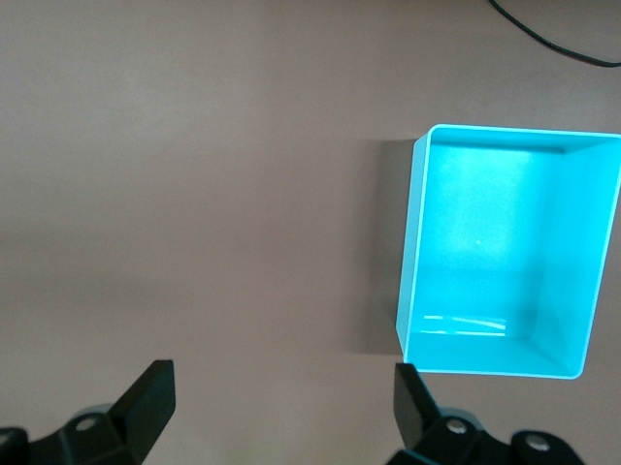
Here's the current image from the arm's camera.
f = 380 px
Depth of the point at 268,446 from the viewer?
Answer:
24.9 inches
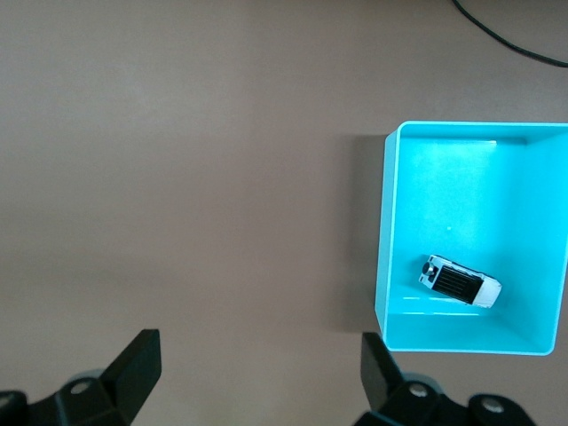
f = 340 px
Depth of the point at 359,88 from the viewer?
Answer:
20.9 inches
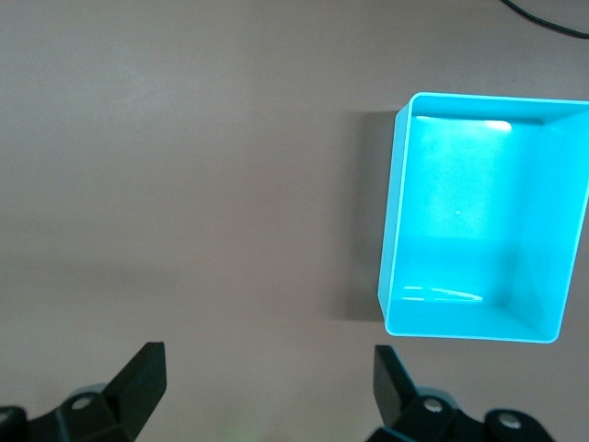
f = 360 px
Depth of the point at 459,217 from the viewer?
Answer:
21.8 inches
